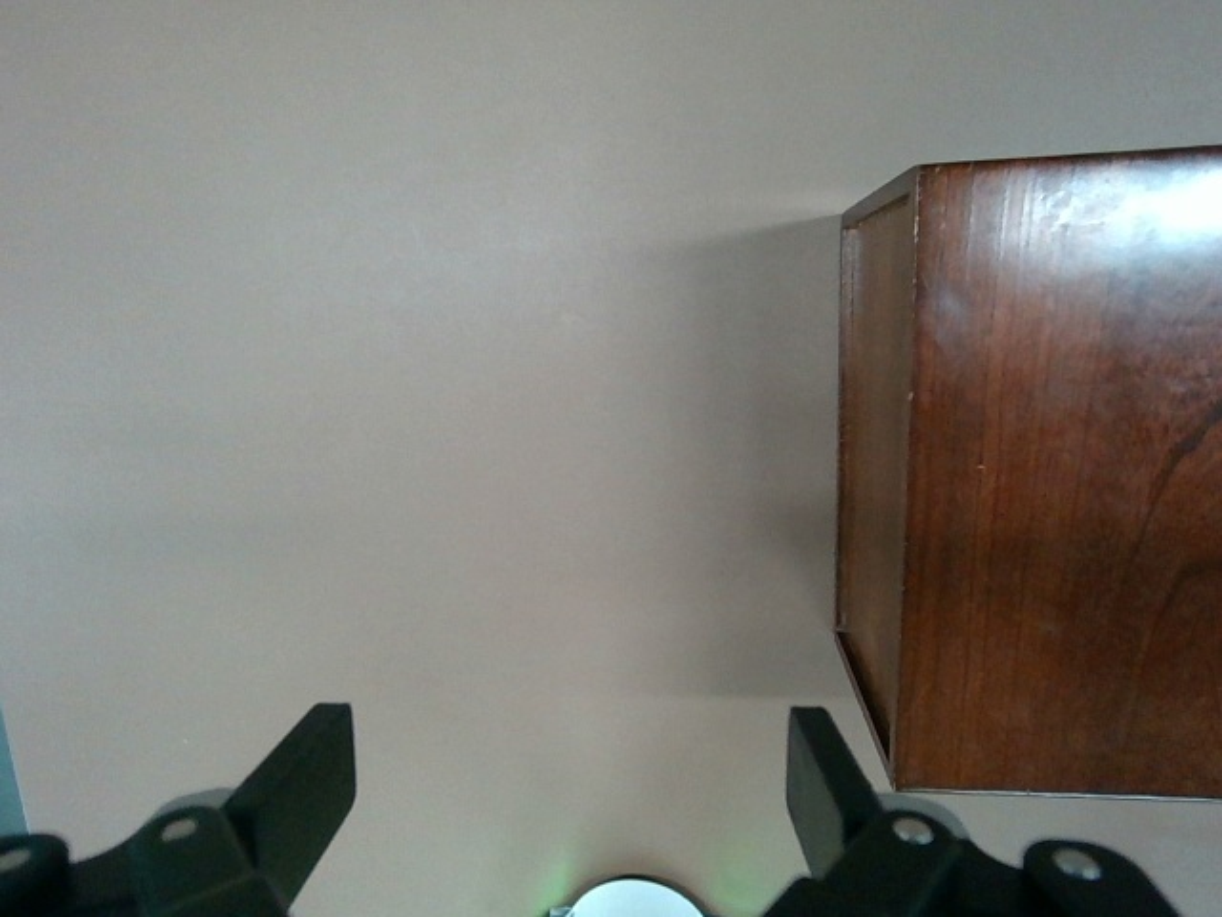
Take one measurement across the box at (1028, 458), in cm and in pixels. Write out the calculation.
True span ≈ 33.5 cm
Opposite edges: (1028, 161), (1028, 788)
Span in the image = 788 - 161 = 627 px
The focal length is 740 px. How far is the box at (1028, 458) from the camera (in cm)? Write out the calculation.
Depth = focal length * true span / span in the image = 740 * 33.5 / 627 = 39.5 cm
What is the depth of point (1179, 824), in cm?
62.7
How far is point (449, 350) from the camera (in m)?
0.619
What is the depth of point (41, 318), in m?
0.656
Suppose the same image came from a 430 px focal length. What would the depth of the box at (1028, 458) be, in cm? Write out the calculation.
Depth = focal length * true span / span in the image = 430 * 33.5 / 627 = 23.0 cm
